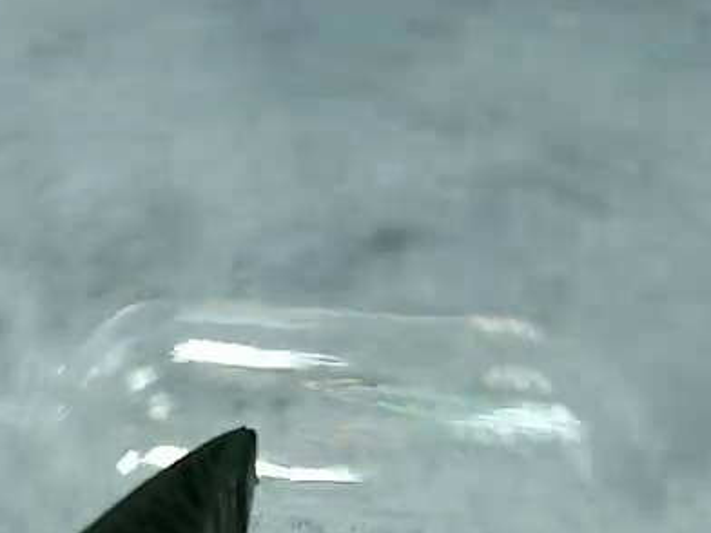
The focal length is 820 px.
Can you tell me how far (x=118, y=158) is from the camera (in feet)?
0.540

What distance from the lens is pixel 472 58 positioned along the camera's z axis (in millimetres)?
162

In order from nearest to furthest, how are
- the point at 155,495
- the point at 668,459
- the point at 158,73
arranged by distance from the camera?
the point at 155,495, the point at 158,73, the point at 668,459

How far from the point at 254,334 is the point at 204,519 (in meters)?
0.081

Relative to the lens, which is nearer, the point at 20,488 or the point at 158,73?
the point at 158,73

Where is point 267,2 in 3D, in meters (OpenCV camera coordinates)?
(-0.016, -0.049, 0.155)

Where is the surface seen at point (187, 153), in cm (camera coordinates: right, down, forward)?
(-3.4, -2.3, 16.5)

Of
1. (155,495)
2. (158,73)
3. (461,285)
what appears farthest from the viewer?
(461,285)

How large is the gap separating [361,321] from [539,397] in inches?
1.88

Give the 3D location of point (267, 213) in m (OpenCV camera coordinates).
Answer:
(-0.018, -0.011, 0.171)

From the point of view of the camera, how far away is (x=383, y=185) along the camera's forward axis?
171 millimetres

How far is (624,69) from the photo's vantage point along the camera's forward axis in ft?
0.540

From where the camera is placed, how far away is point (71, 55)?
6.15 inches

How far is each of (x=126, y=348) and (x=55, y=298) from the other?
0.019 m

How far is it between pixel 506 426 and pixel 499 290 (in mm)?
37

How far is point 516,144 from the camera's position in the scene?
16.9cm

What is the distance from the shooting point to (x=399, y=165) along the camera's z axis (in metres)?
0.169

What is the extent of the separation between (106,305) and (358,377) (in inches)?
2.32

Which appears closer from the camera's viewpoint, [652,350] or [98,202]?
[98,202]

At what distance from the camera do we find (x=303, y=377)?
18.8cm

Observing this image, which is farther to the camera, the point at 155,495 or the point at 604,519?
the point at 604,519

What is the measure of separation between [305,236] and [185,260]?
2.6 centimetres

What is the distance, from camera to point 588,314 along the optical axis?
18.6 centimetres
